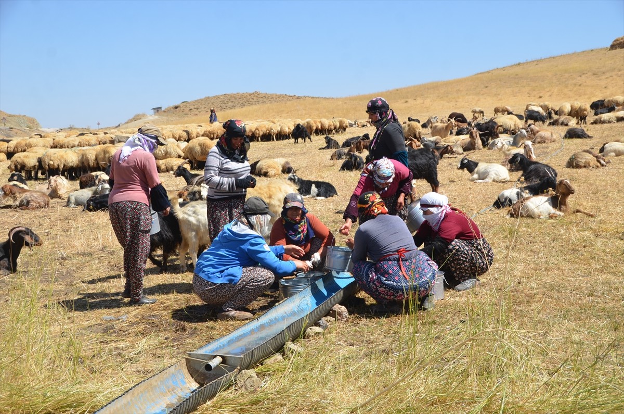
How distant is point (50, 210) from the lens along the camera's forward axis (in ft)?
43.5

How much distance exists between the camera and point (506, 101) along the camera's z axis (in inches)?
1860

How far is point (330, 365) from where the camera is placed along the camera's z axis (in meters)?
3.83

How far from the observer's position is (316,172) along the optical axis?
16.6m

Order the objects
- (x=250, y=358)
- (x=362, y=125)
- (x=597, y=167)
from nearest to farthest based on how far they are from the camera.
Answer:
(x=250, y=358) < (x=597, y=167) < (x=362, y=125)

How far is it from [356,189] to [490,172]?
7.67 metres

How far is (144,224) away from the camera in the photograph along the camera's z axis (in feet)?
18.2

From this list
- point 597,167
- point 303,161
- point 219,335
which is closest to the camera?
point 219,335

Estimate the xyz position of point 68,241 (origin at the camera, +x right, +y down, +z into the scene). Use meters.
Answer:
(-4.11, 0.58, 9.42)

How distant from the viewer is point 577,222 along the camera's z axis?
7957mm

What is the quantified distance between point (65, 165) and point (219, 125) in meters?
13.8

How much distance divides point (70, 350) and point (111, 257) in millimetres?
4212

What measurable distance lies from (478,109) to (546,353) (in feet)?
126

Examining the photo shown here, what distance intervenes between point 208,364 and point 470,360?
170 centimetres

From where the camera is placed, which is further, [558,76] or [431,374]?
[558,76]

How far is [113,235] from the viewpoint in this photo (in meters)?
9.80

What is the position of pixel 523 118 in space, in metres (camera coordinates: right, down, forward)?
(12.39, -5.17, 32.56)

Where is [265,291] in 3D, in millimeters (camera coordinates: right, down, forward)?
(-509, 937, 6156)

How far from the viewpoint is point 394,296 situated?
494 centimetres

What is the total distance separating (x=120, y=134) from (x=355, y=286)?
1055 inches

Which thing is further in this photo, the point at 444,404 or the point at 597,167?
the point at 597,167

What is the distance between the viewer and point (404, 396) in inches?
130

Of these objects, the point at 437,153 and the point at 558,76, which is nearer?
the point at 437,153
